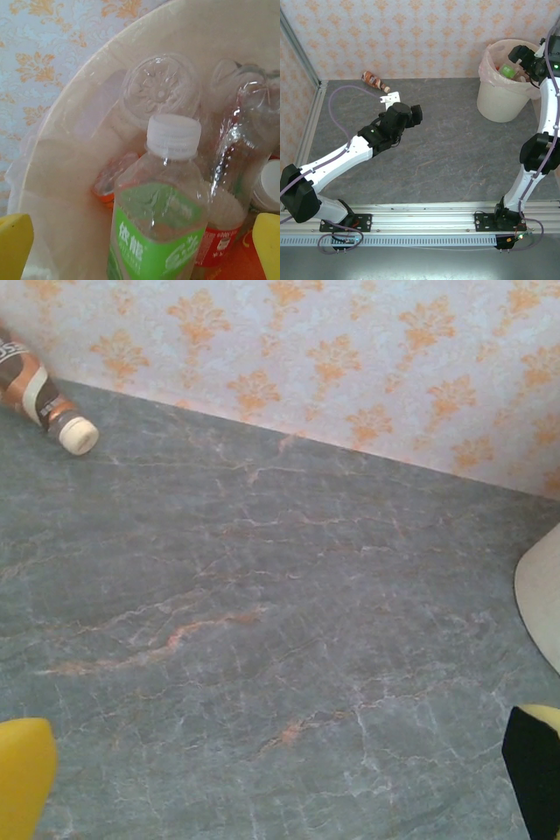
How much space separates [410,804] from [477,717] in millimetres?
107

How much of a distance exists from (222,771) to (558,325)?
1.664ft

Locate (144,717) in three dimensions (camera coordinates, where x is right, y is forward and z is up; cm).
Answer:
(-9.5, 31.6, -11.0)

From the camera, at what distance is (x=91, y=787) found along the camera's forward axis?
0.283 m

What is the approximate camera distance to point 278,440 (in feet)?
1.734

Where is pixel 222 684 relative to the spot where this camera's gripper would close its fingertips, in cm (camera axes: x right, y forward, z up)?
(-4.4, 25.4, -5.9)

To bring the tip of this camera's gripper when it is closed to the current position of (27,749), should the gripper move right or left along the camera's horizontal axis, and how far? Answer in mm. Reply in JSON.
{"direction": "left", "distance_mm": 48}

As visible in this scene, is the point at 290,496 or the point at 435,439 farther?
the point at 435,439

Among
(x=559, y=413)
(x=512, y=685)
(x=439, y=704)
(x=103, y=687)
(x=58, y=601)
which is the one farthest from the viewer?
(x=559, y=413)

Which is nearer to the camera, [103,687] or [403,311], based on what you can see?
[103,687]

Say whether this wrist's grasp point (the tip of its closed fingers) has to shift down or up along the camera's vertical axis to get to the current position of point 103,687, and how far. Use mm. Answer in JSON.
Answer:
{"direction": "down", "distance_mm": 55}

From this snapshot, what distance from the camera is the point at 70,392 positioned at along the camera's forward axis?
1.532 ft

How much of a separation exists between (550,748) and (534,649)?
0.453m

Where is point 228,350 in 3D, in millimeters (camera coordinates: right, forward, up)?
(-53, 466, 214)

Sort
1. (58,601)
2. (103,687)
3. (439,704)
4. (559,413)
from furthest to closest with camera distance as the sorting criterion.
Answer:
(559,413)
(439,704)
(58,601)
(103,687)

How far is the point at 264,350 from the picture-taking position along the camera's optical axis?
18.39 inches

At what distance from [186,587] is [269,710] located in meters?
0.120

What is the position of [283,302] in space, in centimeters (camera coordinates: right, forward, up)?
(0.4, 42.9, 24.2)

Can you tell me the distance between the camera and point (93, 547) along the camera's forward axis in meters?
0.376

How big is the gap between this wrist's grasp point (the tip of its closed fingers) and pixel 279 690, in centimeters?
27.4

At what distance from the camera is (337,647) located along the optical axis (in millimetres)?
399

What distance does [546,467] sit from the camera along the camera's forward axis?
0.599 m

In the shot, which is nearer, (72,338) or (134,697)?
(134,697)

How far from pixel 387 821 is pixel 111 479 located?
1.193 ft

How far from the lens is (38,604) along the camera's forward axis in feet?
1.101

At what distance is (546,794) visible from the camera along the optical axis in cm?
8.0

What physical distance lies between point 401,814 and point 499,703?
0.152 m
